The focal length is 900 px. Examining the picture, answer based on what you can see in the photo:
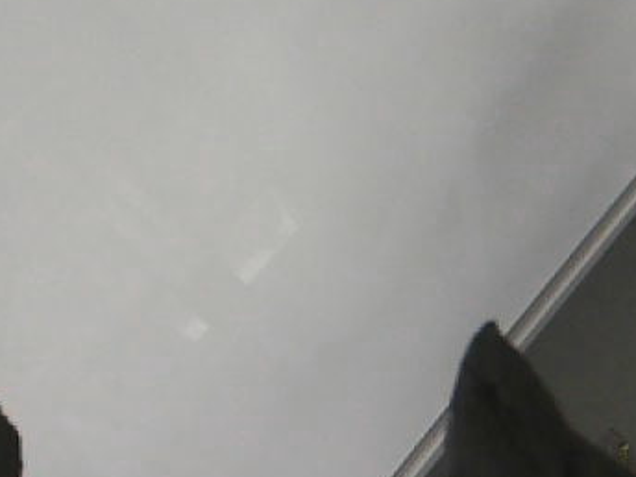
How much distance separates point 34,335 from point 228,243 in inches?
3.40

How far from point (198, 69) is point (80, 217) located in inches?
2.83

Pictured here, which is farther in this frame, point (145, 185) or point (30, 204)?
point (145, 185)

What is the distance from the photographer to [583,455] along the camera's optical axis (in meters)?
0.092

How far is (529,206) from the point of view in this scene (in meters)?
0.472

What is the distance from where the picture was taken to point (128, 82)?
1.068ft

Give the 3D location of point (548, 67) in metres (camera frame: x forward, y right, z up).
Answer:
(0.452, 0.111, 0.083)

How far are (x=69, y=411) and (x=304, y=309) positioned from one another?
0.112 metres

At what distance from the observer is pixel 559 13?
1.465 ft

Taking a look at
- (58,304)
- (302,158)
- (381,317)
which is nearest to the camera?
(58,304)

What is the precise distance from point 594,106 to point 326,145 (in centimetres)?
16.9

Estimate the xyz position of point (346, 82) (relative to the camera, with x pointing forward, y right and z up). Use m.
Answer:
(0.383, 0.012, 0.066)

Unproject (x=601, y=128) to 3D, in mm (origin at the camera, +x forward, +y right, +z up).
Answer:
(489, 146, 57)

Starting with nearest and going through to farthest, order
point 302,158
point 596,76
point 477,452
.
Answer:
point 477,452
point 302,158
point 596,76

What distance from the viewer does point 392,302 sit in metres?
0.432

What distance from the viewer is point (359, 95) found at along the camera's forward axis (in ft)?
1.277

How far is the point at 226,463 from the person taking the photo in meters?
0.396

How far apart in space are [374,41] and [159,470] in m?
0.202

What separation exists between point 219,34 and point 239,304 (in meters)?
0.112

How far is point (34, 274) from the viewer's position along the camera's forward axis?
322 mm

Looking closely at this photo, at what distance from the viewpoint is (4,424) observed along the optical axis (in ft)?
0.352

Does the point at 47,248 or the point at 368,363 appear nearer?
the point at 47,248
